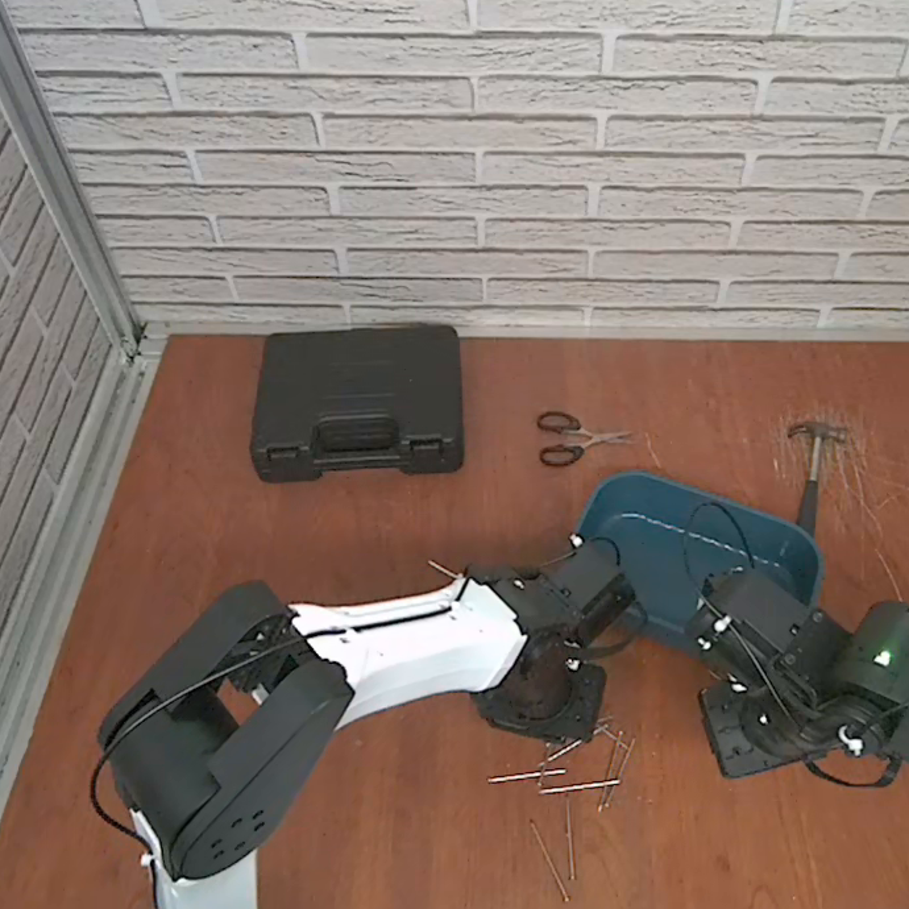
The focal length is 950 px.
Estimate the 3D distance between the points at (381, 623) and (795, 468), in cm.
67.3
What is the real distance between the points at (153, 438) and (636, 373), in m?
0.589
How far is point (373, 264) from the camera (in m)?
1.193
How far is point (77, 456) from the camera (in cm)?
115.4
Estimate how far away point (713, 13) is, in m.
0.940
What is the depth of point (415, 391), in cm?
109.7
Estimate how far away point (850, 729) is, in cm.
53.8
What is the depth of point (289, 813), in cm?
51.1
